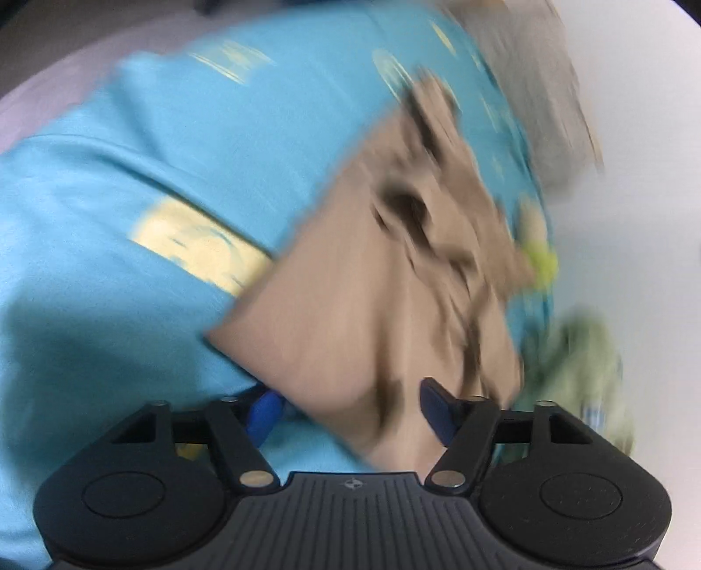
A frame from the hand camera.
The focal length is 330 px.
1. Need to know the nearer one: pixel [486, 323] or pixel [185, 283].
pixel [185, 283]
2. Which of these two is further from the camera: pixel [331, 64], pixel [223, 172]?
pixel [331, 64]
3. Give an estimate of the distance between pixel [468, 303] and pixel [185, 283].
0.216 m
